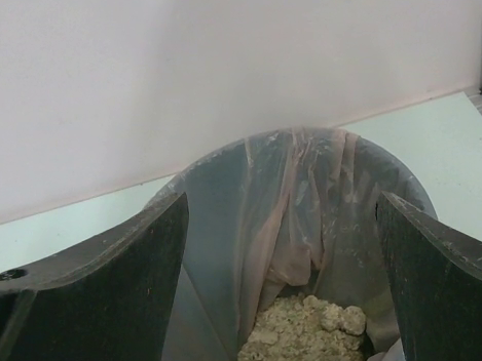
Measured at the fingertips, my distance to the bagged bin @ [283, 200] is 21.2 cm.
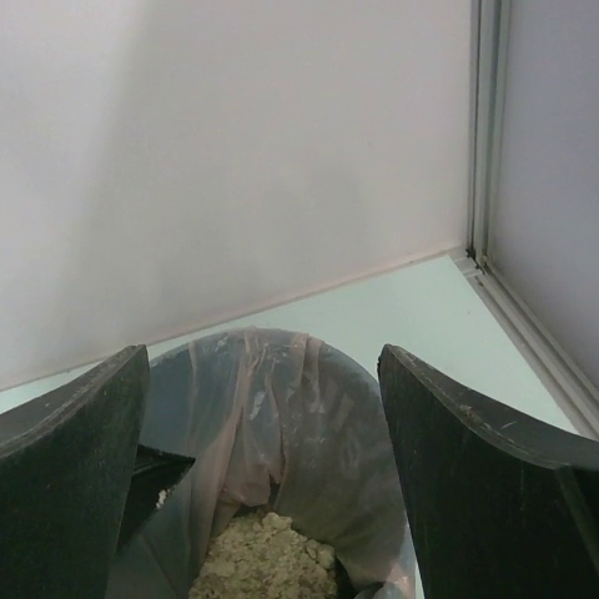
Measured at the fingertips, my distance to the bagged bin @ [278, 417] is 24.4 cm.
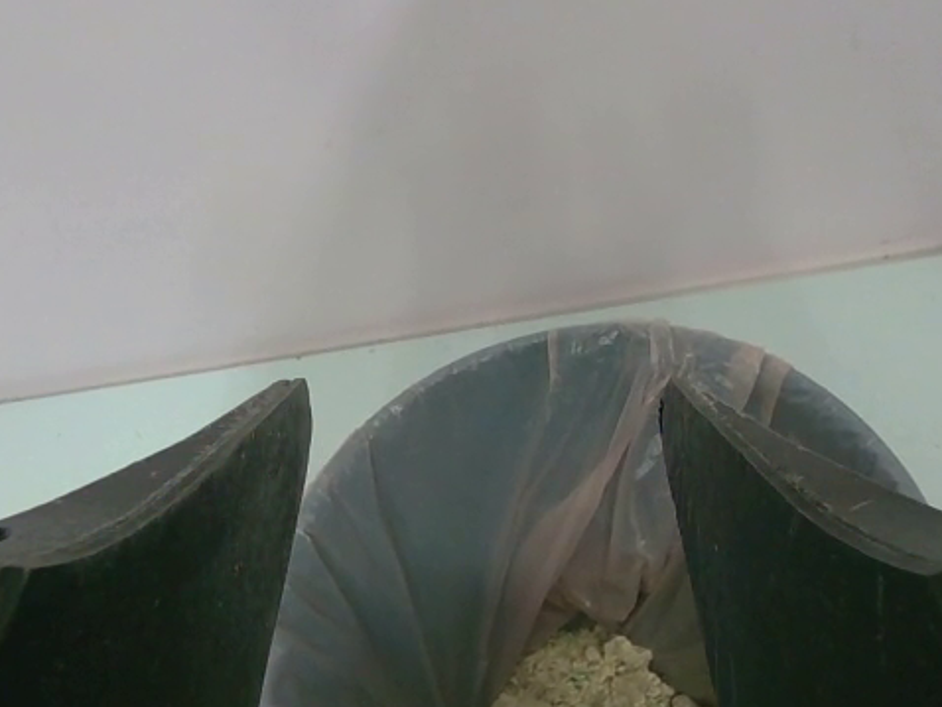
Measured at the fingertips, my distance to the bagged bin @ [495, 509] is 24.1 cm.
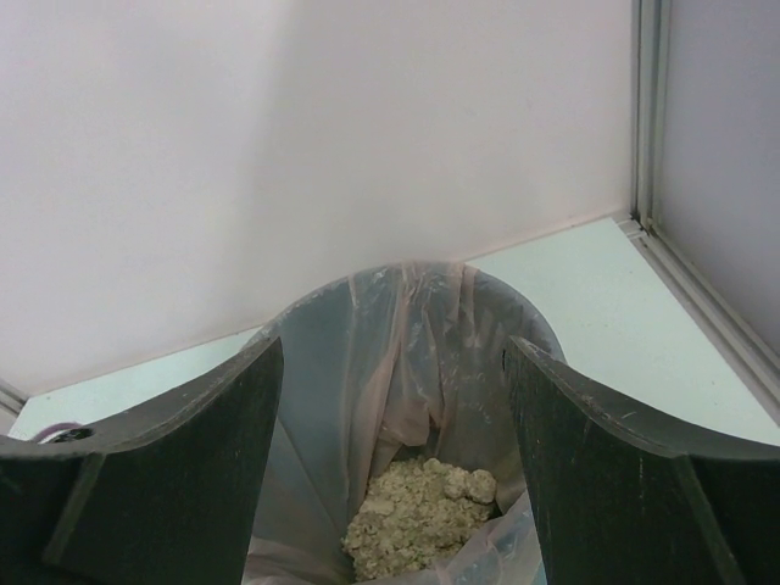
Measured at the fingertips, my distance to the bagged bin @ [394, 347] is 22.4 cm.
